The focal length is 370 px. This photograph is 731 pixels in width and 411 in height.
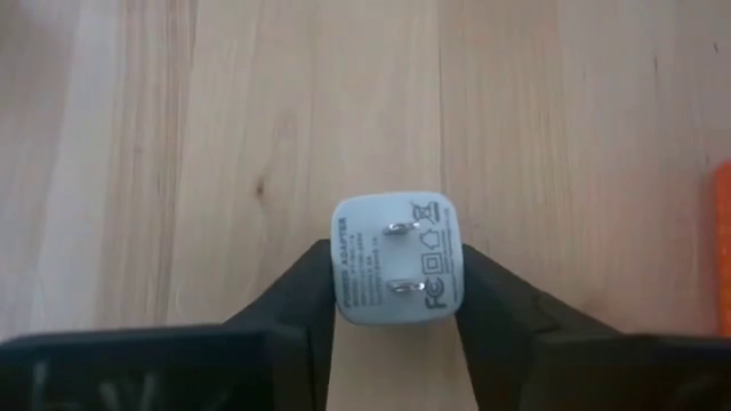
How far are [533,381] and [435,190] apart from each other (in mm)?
77

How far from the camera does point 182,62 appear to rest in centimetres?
14.0

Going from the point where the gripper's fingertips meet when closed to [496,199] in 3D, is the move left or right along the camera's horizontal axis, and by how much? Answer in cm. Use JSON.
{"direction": "right", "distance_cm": 3.6}

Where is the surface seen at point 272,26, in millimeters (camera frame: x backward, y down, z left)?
(-142, -70, 36)

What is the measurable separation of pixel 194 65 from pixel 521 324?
0.140 metres

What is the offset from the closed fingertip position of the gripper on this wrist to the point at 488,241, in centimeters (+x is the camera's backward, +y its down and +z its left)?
(-1.8, -0.7, -3.2)

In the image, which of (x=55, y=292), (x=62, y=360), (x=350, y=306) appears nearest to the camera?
(x=62, y=360)

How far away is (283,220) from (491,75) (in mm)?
93

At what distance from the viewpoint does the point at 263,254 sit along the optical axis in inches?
5.00

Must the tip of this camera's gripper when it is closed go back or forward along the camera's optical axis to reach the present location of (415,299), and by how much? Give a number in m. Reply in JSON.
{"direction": "back", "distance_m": 0.022}

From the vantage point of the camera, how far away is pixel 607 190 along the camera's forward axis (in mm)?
130

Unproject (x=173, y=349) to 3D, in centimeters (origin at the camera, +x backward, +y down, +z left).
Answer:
(-3.4, 1.3, 1.8)

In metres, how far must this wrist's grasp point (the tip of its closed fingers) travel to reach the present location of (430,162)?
0.043

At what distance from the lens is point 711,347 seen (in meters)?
0.037

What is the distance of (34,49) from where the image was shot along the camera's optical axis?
0.141 m

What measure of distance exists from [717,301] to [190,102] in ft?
0.648

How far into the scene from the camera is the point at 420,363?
0.121 metres

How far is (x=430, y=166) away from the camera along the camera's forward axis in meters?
0.132

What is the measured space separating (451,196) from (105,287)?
4.85 inches

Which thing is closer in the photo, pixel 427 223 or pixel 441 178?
pixel 427 223

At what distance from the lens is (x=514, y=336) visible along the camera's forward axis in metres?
0.067

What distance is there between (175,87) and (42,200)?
0.202ft

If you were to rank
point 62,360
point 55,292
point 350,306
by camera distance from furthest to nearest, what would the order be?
point 55,292
point 350,306
point 62,360

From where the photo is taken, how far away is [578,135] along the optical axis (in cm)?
13.4

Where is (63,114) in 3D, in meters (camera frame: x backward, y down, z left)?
(-0.137, -0.034, 0.112)
